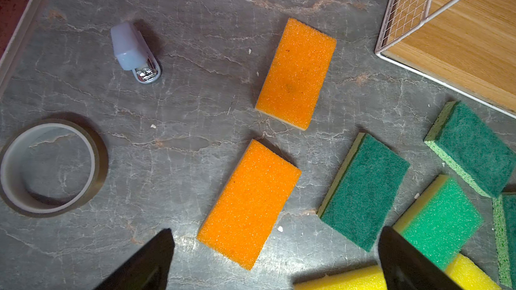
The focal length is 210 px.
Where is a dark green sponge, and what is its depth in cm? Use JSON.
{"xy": [461, 139], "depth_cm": 27.9}
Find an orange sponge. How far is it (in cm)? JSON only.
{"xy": [236, 229], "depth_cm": 22.7}
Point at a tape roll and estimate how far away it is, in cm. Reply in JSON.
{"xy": [45, 207], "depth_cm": 21.3}
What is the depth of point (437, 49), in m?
0.293
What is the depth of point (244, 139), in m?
0.257
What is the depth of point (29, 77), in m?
0.230
